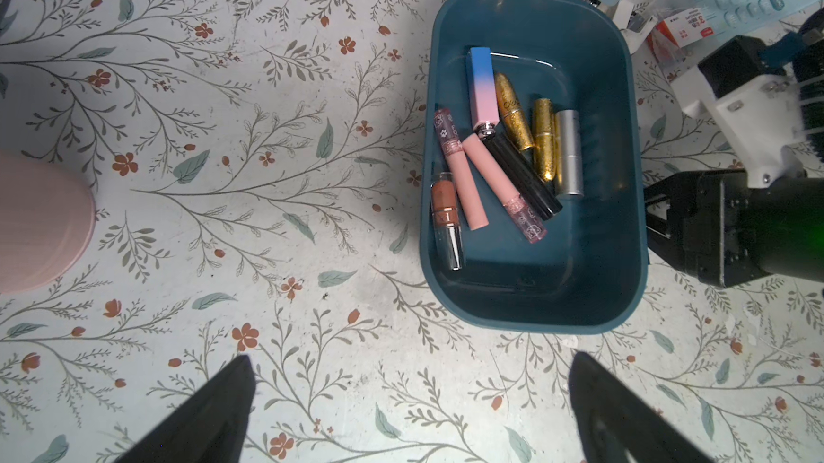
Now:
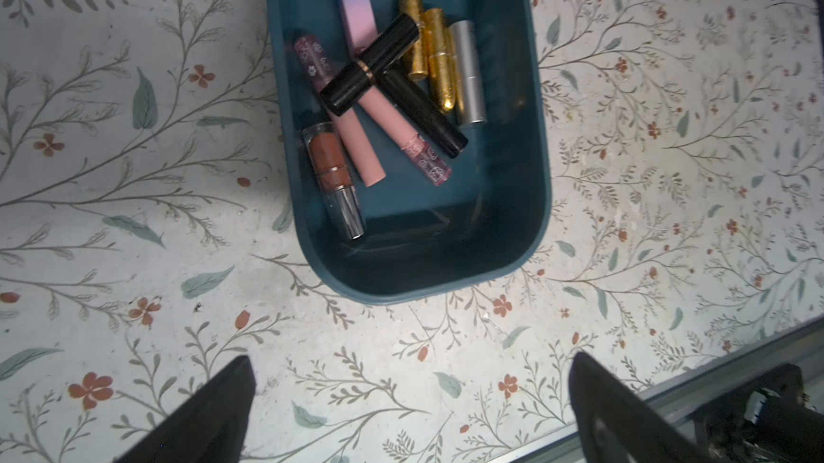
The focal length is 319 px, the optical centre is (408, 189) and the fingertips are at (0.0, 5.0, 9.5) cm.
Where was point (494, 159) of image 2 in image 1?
[588, 231]
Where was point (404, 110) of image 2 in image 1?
[508, 172]
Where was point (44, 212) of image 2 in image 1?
[253, 201]
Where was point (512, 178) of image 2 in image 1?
[604, 249]
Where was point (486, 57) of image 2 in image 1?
[589, 141]
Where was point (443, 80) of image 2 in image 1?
[546, 155]
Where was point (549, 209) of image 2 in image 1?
[642, 287]
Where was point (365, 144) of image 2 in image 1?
[475, 195]
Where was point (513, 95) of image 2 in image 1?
[614, 178]
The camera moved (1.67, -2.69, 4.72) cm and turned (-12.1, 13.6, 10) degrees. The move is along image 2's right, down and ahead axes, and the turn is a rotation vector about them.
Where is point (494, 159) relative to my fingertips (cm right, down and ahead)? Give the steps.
Match in image 1: (588, 231)
Lens distortion: small, but non-square pixels can throw off triangulation
Depth ≈ 26.0 cm
Right of the camera = (x - centre x) × depth / focal length = (494 - 408) × 26.0 / 319 = 7.0 cm
Down from the camera = (y - centre y) × depth / focal length = (159 - 189) × 26.0 / 319 = -2.4 cm
From the fingertips = (right, down, depth) - fingertips = (7.0, -2.4, 26.0) - (0.0, 5.0, 9.5) = (7.0, -7.4, 16.5) cm
Is that point where the fingertips would close? no
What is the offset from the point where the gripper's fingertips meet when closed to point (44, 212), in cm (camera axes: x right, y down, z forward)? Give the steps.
Match in image 1: (253, 201)
Lens distortion: small
Without the rotation = (253, 201) rotated by (12.1, -13.6, -10) degrees = (143, 169)
Shift in x = 143 - 44 = 99 px
Pixels from centre = 143 - 408 = -265 px
Depth = (focal length × move right - pixels from centre × move ahead) / shift = (319 × 1.67 - (-265) × 4.72) / 99 = (532.73 - (-1250.8)) / 99 = 1783.53 / 99 = 18.0 cm
Right of the camera ≈ -20.7 cm
Down from the camera ≈ 1.2 cm
From the fingertips = (right, down, depth) - fingertips = (-20.7, 1.2, 18.0) - (0.0, 5.0, 9.5) = (-20.7, -3.8, 8.5) cm
Is that point where the fingertips would close? no
